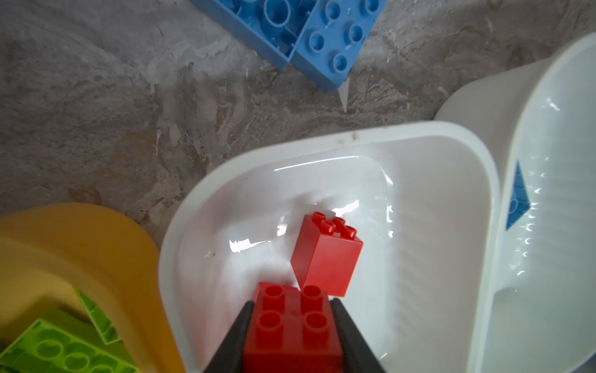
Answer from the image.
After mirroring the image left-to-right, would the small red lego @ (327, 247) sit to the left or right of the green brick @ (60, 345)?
left
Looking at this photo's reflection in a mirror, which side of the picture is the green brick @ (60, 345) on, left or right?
right
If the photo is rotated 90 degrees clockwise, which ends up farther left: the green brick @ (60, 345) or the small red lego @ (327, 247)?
the green brick
